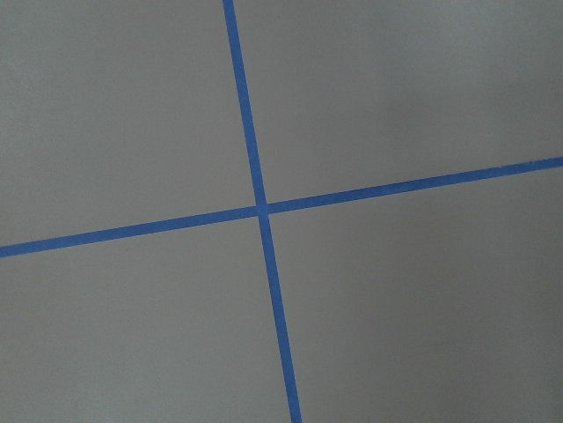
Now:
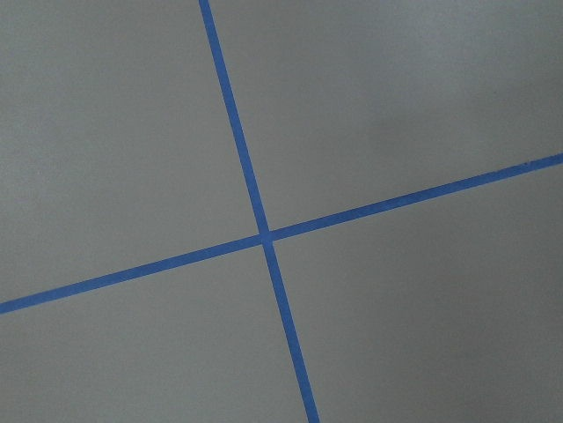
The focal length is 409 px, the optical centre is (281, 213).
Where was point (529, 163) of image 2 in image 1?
[534, 162]
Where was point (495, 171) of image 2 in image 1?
[499, 166]
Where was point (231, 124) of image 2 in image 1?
[238, 89]
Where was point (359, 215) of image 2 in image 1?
[358, 197]
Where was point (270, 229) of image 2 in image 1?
[267, 202]
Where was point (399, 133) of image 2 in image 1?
[409, 117]
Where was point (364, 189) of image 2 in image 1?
[367, 171]
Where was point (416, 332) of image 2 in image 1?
[400, 317]
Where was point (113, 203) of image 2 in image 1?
[110, 158]
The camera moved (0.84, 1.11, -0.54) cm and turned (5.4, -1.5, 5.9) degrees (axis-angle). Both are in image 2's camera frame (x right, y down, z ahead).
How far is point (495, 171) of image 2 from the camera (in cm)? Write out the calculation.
Same point in image 1: (499, 166)
Lens distortion: small
Corrected for the turn = (499, 166) rotated by (-5.4, 1.5, -5.9) degrees = (507, 182)
Shift in x = 507 - 495 = 12 px
Pixels from centre = 507 - 281 = 226 px
Depth = (focal length · move right - pixels from centre · move ahead) / shift = (409 · 0.84 - 226 · (-0.54)) / 12 = (343.56 - (-122.04)) / 12 = 465.6 / 12 = 38.8 cm
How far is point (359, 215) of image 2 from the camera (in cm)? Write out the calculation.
Same point in image 1: (358, 197)
Lens distortion: small
Corrected for the turn = (358, 197) rotated by (-5.4, 1.5, -5.9) degrees = (369, 227)
Shift in y = 227 - 215 = 12 px
Pixels from centre = 227 - 213 = 14 px
Depth = (focal length · move down - pixels from centre · move ahead) / shift = (409 · 1.11 - 14 · (-0.54)) / 12 = (453.99 - (-7.56)) / 12 = 461.55 / 12 = 38.5 cm
